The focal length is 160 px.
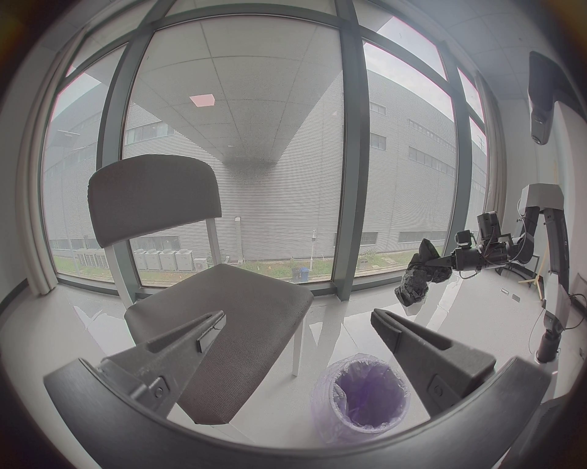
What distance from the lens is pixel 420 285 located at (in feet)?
1.079
